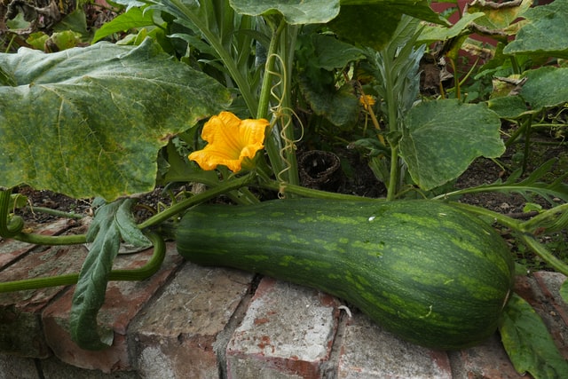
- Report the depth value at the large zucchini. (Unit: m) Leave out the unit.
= 0.647
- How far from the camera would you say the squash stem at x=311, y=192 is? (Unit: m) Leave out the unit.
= 0.744
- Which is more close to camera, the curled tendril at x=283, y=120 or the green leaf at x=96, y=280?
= green leaf
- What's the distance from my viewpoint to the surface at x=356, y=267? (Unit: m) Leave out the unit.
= 0.655
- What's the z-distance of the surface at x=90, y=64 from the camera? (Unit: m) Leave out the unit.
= 0.690
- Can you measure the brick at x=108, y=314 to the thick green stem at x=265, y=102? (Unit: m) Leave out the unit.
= 0.269
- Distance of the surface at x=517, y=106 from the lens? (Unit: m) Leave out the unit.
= 0.765
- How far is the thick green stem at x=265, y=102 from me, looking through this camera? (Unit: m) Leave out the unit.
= 0.706
